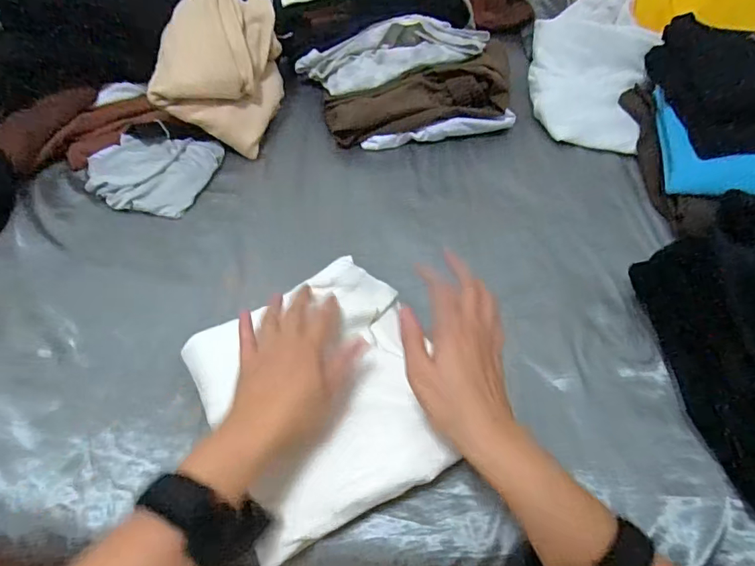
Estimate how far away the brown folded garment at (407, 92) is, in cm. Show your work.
Endpoints: (328, 129), (508, 66)
True size ≈ 28.7 cm
Size in pixels = √((508 − 328)² + (129 − 66)²) = 191 px
Focal length ≈ 490 px
Distance = focal length × true size / size in pixels = 490 × 28.7 / 191 = 73.6 cm
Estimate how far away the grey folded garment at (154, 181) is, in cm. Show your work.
Endpoints: (88, 159), (215, 172)
True size ≈ 17.2 cm
Size in pixels = √((215 − 88)² + (172 − 159)²) = 128 px
Distance = focal length × true size / size in pixels = 490 × 17.2 / 128 = 65.8 cm
